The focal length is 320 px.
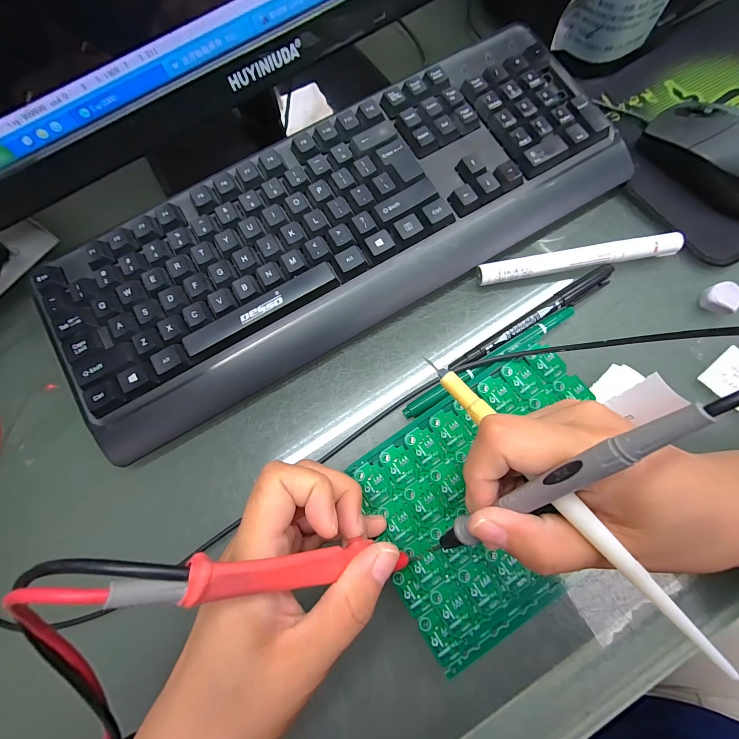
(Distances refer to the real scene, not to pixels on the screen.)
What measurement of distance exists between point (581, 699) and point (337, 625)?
16.3 cm

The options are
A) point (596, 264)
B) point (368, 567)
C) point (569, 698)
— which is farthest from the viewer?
point (596, 264)

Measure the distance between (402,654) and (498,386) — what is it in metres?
0.171

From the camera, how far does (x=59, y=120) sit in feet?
0.644

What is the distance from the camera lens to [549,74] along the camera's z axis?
0.257 m

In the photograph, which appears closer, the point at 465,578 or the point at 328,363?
the point at 465,578

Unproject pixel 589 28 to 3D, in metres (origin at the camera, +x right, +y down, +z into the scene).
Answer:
(0.179, -0.278, 0.261)

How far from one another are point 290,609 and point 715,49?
1.779 ft

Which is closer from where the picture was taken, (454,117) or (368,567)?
(368,567)

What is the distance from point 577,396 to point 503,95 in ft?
0.764

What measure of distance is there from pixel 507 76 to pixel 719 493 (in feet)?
0.997

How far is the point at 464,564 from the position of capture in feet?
0.598

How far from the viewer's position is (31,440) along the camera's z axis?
0.274 m

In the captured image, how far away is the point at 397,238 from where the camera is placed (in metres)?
0.231

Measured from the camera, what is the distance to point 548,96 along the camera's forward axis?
0.803ft

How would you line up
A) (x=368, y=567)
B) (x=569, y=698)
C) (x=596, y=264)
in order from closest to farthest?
(x=368, y=567) → (x=569, y=698) → (x=596, y=264)

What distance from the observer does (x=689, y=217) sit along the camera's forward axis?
24.6cm

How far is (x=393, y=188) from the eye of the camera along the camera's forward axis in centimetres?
23.4

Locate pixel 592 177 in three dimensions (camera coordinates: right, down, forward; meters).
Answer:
(0.174, -0.150, 0.250)

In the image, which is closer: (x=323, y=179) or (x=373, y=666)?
(x=373, y=666)

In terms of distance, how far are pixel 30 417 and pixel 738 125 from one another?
0.588 m

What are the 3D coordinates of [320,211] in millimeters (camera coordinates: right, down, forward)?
(-35, -114, 232)

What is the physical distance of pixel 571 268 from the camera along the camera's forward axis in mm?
235
